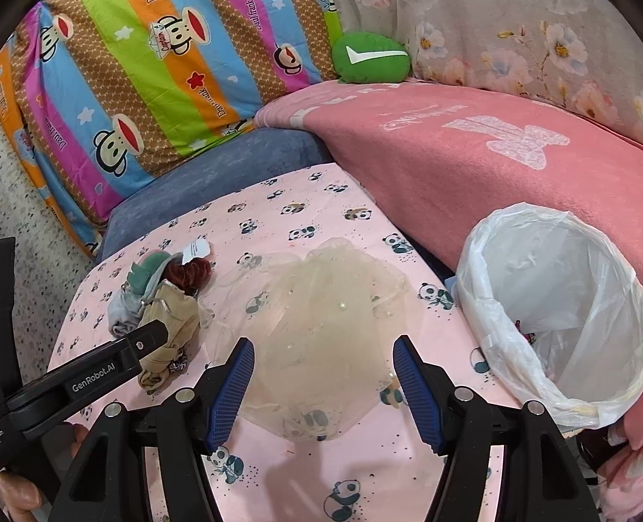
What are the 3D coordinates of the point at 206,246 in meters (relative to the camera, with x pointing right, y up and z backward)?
(-0.156, 0.022, -0.338)

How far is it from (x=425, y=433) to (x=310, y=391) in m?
0.132

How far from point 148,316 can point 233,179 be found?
523 millimetres

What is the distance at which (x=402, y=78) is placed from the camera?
0.956 m

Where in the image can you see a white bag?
[554,314]

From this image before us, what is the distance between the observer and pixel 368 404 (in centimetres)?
16.9

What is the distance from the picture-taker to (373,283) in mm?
251

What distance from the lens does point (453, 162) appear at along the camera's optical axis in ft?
1.182

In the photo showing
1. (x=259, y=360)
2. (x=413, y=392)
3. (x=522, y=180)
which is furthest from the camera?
(x=522, y=180)

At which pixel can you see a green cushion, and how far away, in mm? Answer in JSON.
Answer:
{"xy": [371, 57], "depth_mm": 905}

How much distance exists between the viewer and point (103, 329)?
300mm

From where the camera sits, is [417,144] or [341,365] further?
[417,144]

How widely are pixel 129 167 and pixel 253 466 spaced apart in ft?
3.289

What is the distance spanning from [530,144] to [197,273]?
56.3cm

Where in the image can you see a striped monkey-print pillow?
[151, 74]

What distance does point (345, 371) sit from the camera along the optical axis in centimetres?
19.3

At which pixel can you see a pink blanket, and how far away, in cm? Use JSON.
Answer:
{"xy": [494, 160], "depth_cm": 30.8}

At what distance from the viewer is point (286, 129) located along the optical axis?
81.5 centimetres

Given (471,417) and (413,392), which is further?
(413,392)

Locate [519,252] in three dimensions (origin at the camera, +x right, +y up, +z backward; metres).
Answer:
(0.259, 0.016, -0.278)

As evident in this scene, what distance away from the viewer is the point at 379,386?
17.7 centimetres
